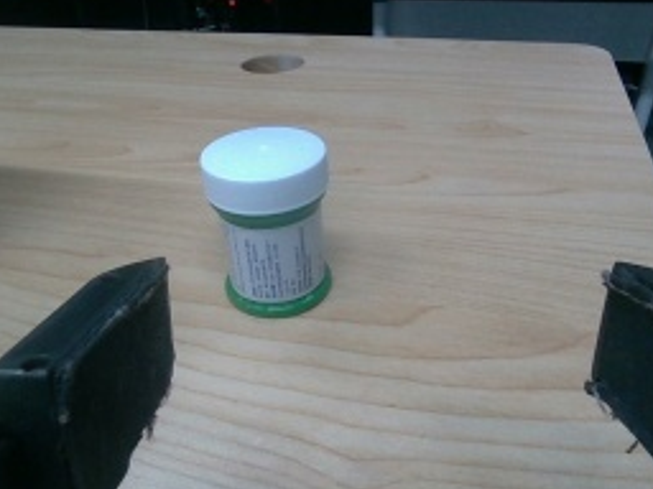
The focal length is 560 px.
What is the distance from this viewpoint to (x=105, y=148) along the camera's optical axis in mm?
311

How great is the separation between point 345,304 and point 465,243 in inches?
2.37

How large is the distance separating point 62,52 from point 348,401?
452mm

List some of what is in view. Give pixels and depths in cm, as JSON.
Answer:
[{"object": "small jar", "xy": [266, 220], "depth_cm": 16.9}]

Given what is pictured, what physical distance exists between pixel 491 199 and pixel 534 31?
1.145 metres

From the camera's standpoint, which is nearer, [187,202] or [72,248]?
[72,248]

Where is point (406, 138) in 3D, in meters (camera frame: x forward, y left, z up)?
(0.304, -0.044, 0.057)

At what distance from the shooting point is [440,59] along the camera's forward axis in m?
0.413

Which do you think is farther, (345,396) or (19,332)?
(19,332)

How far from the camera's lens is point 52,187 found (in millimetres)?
278

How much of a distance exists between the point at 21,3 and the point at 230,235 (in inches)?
73.58

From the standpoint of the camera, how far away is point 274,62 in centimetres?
42.6

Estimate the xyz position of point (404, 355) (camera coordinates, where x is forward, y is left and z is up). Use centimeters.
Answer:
(17.3, -2.5, -3.5)

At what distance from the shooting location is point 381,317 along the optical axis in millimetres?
188

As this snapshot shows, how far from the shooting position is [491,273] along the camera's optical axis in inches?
8.06

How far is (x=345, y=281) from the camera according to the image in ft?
0.672

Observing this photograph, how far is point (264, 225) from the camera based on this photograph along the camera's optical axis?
171 millimetres

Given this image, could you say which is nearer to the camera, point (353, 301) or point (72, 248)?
point (353, 301)
